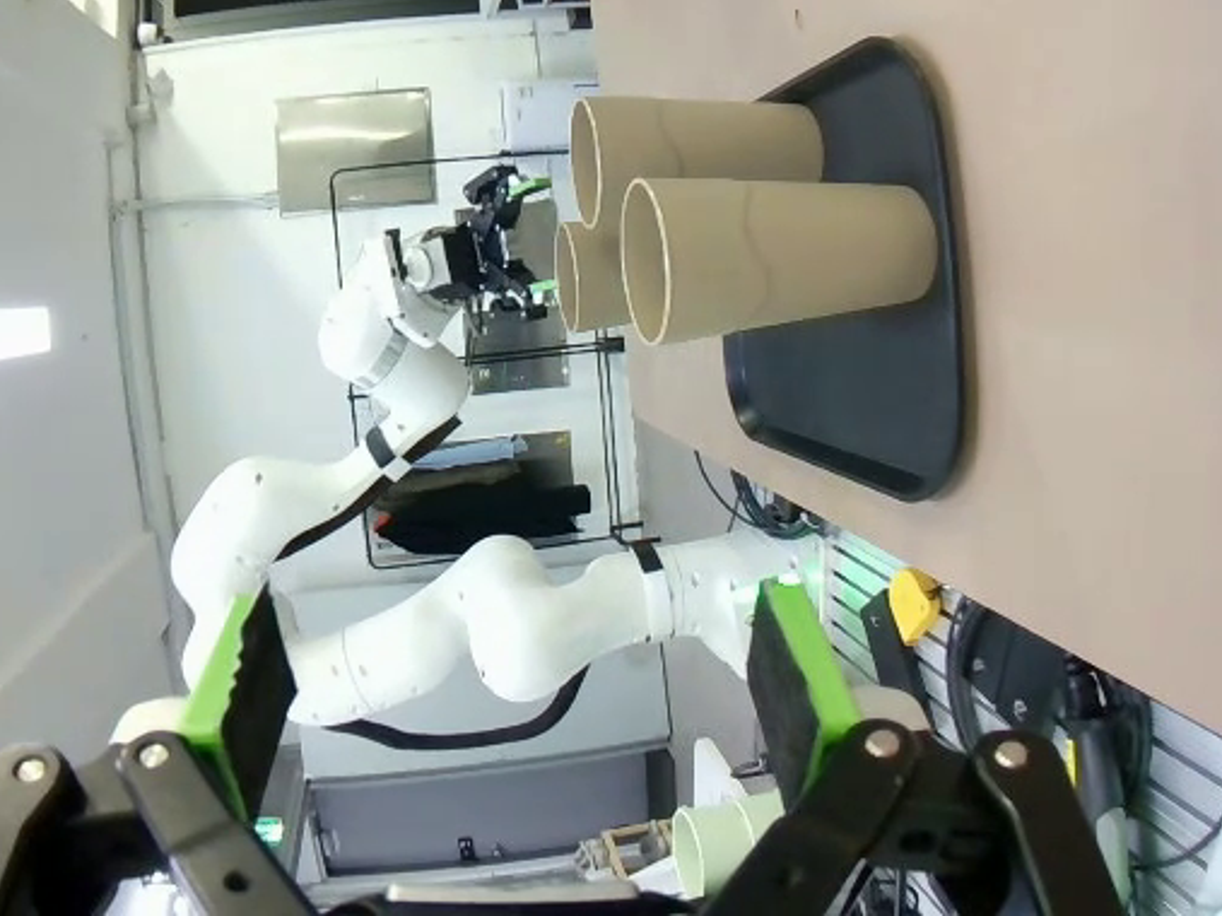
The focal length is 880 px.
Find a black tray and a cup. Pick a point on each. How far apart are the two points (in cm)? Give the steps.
Black tray: pixel (856, 396), depth ≈ 53.6 cm
Cup: pixel (721, 254), depth ≈ 40.4 cm
Gap in the image plane ≈ 14.6 cm
Depth gap = 53.6 - 40.4 = 13.2 cm
Distance = √(gap in the image plane² + depth gap²) = √(14.6² + 13.2²) = 19.7 cm
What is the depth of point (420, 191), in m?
4.56
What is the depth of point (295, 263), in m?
4.56
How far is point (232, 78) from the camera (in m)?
4.52
